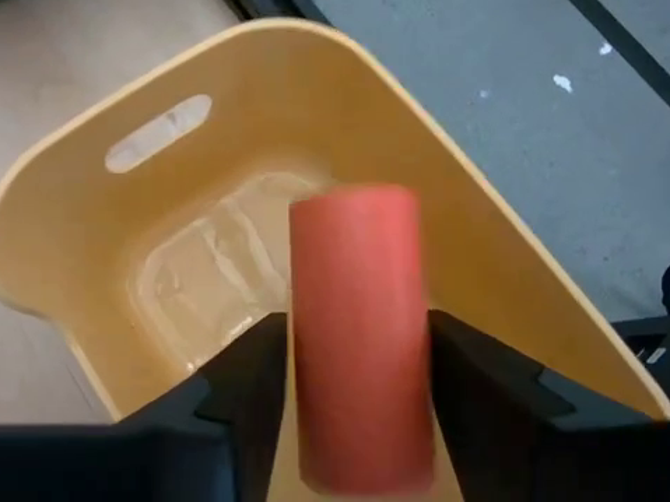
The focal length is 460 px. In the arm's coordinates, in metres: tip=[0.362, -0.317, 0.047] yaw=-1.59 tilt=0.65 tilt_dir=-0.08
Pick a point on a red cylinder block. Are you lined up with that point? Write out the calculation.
Red cylinder block: pixel (358, 334)
Going straight down, the gripper lands at: (357, 328)
Error right in the picture ≈ -0.003 m
Error up in the picture ≈ -0.004 m
Picture right, in the arm's axes = (cos(yaw), sin(yaw)) = (cos(-1.59), sin(-1.59)) = (-0.019, -1.000)
Picture up, in the arm's axes = (-sin(yaw), cos(yaw)) = (1.000, -0.019)
Move = error right × picture right + error up × picture up = -0.003 × (-0.019, -1.000) + (-0.004) × (1.000, -0.019) = (-0.004, 0.003) m
New position = tip + move = (0.362, -0.317) + (-0.004, 0.003) = (0.358, -0.314) m
Length of the move = √((-0.004)² + 0.003²) = 0.005 m
Lined up (within 0.02 m)? 0.005 < 0.02, so yes
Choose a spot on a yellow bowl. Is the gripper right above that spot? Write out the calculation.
Yellow bowl: pixel (72, 209)
Going straight down, the gripper lands at: (357, 328)
Error right in the picture ≈ -0.075 m
Error up in the picture ≈ 0.031 m
Picture right, in the arm's axes = (cos(yaw), sin(yaw)) = (cos(-1.59), sin(-1.59)) = (-0.019, -1.000)
Picture up, in the arm's axes = (-sin(yaw), cos(yaw)) = (1.000, -0.019)
Move = error right × picture right + error up × picture up = -0.075 × (-0.019, -1.000) + 0.031 × (1.000, -0.019) = (0.032, 0.074) m
New position = tip + move = (0.362, -0.317) + (0.032, 0.074) = (0.394, -0.243) m
Length of the move = √(0.032² + 0.074²) = 0.081 m
Lined up (within 0.02 m)? 0.081 ≥ 0.02, so no
